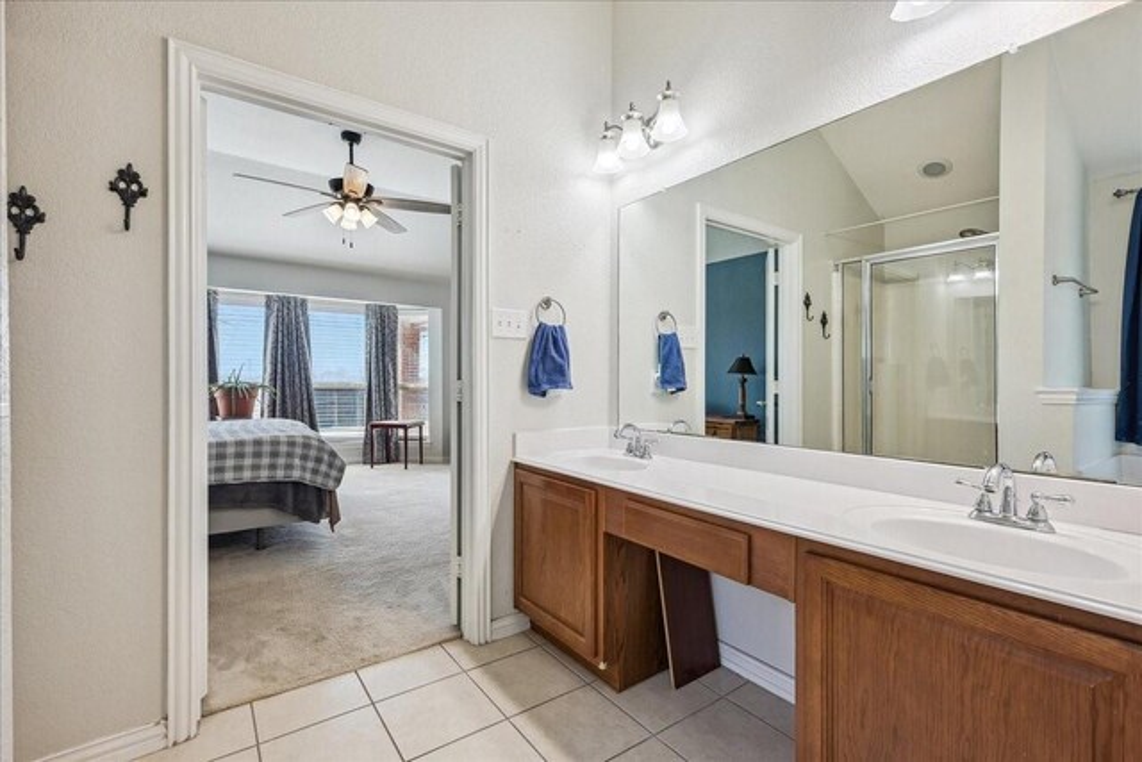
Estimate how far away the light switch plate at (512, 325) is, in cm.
218.8
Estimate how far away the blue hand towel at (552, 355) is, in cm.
222.9
